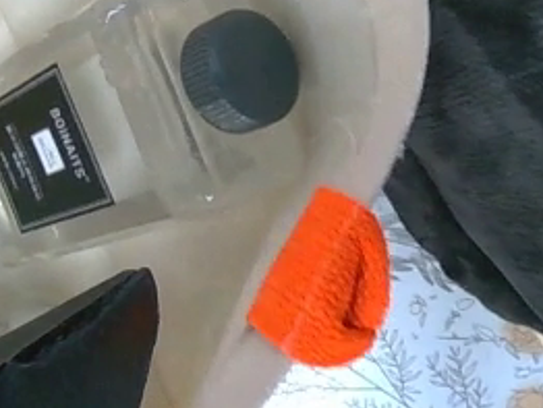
Relative to the camera, the spot at pixel (212, 187) sits at a depth of 24.9 cm.
The camera is separated from the labelled bottle at (102, 148) by 27.1 cm.
The labelled bottle at (102, 148) and the spot at pixel (287, 317) sit about 11.9 cm from each other.
The distance between the lens and the spot at pixel (287, 317) is 17.6 cm.
The camera's distance to the spot at pixel (403, 94) comes out to 19.1 cm.
Of the spot at pixel (523, 183) and the spot at pixel (79, 232), the shallower in depth is the spot at pixel (523, 183).
Straight-line distance, the spot at pixel (67, 44) to the spot at pixel (212, 187): 6.8 cm.
